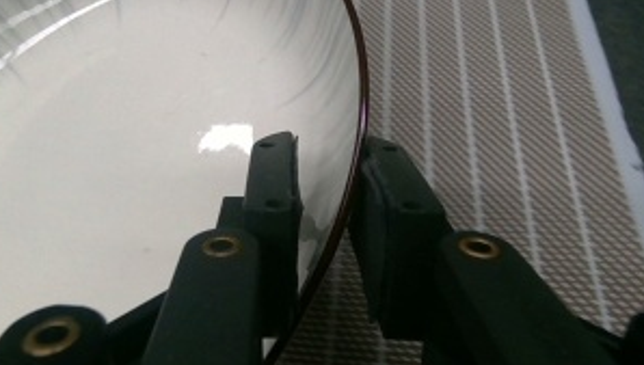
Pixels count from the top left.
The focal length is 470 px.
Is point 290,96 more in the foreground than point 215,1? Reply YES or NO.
YES.
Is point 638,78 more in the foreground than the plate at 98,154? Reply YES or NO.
NO.
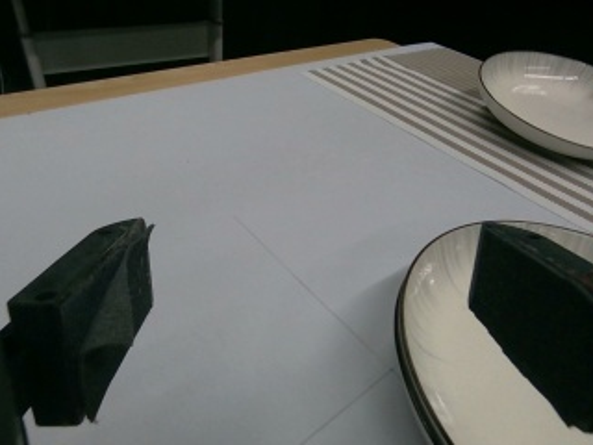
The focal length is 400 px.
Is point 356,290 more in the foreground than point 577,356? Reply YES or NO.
NO.
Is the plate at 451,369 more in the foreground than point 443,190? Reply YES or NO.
YES.
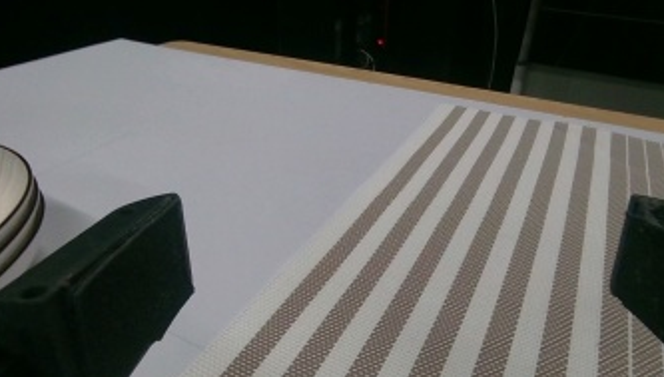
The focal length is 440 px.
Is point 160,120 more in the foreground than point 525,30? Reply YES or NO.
YES.
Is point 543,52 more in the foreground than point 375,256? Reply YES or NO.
NO.
